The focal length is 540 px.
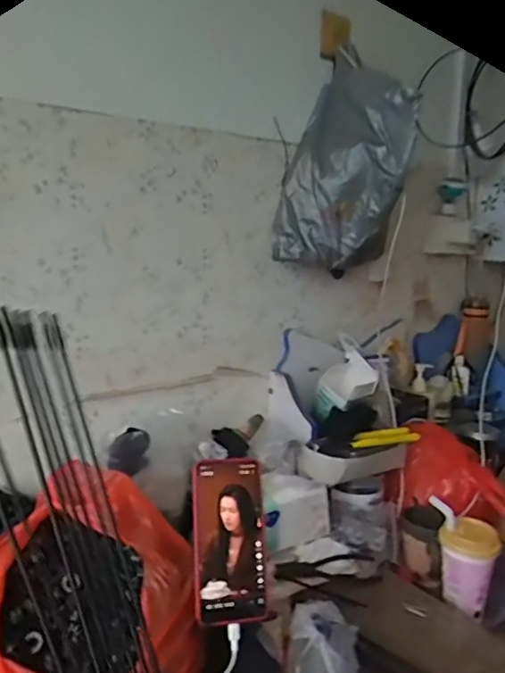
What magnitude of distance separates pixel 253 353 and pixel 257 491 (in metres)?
0.46

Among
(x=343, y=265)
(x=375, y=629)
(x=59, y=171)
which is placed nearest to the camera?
(x=375, y=629)

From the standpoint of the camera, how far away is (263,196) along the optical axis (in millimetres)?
999

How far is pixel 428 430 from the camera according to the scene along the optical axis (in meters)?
1.01

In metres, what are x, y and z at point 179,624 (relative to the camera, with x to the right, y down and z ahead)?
(-0.073, 0.290, 0.540)

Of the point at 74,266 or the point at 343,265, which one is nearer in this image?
the point at 74,266

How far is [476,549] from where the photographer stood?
76.4 centimetres

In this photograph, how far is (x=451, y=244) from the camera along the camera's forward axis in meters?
1.26

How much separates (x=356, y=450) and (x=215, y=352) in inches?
12.13

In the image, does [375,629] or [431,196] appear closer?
[375,629]

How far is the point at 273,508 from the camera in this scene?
0.82 metres

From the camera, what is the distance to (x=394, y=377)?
1235mm

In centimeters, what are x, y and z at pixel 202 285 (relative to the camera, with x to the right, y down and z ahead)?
(-8.8, -9.1, 94.9)

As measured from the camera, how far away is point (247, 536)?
1.916ft

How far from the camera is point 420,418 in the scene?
1092mm

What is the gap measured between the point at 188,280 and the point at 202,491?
444 millimetres

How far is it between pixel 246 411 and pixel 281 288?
0.25m

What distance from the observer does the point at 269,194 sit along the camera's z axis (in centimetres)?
100.4

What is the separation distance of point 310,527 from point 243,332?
0.37 meters

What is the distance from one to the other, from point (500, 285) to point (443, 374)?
1.016 ft

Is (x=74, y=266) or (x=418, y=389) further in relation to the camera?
(x=418, y=389)

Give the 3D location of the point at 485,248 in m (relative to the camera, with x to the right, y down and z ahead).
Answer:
(0.589, -0.222, 1.353)

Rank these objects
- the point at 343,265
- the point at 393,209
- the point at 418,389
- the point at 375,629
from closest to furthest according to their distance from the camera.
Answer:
the point at 375,629
the point at 393,209
the point at 343,265
the point at 418,389
